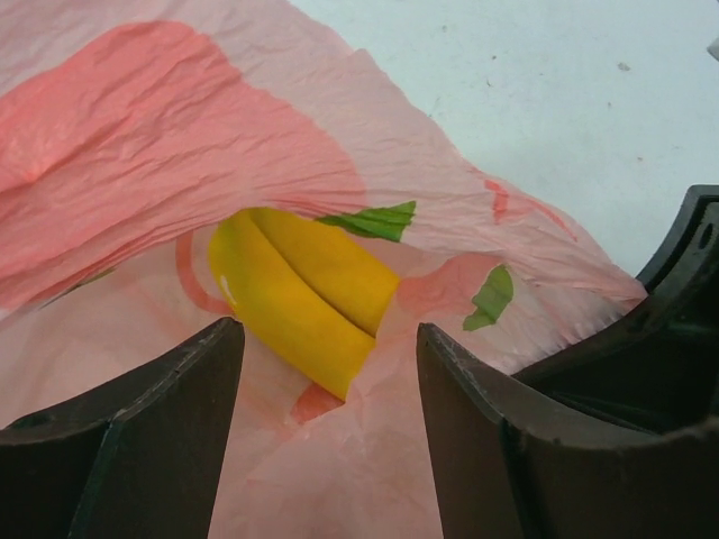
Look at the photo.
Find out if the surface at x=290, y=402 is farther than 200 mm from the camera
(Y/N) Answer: Y
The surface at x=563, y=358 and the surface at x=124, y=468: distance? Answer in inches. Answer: About 6.1 in, straight-line.
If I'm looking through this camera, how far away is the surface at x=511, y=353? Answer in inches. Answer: I'd say 7.5 in.
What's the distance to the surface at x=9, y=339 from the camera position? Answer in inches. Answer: 8.8 in.
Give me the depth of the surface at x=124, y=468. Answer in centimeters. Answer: 7.1 cm or so.
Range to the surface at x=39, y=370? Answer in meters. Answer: 0.224 m, roughly.
